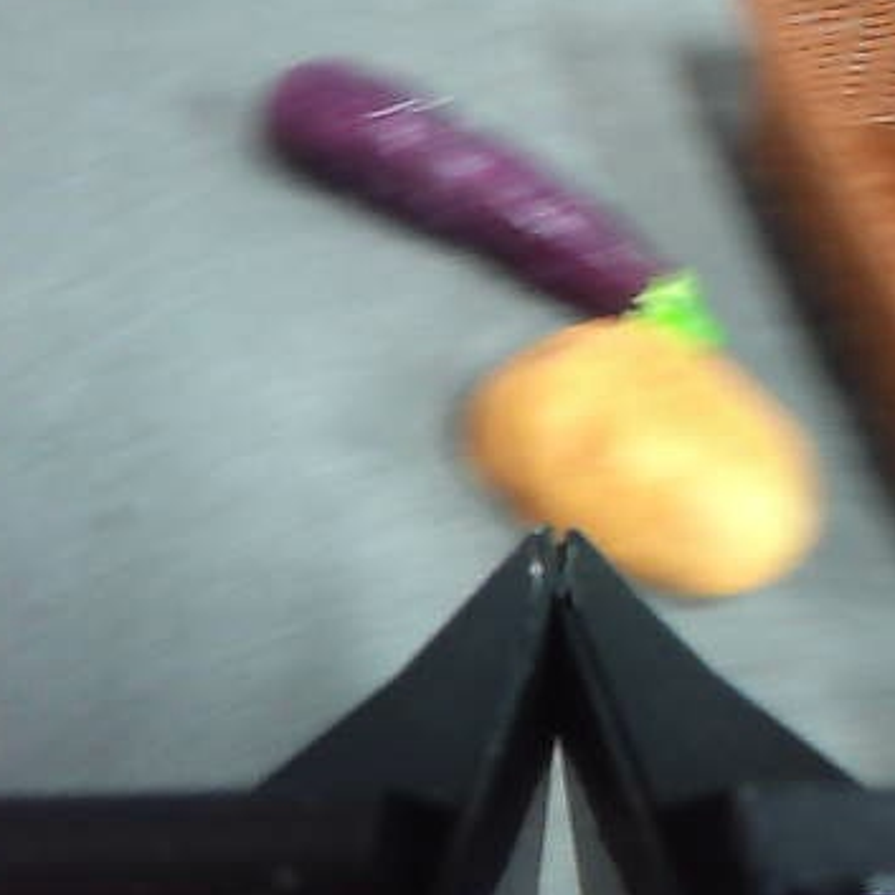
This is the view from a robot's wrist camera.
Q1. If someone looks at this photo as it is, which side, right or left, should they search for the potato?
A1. right

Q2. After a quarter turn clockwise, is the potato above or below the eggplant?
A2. below

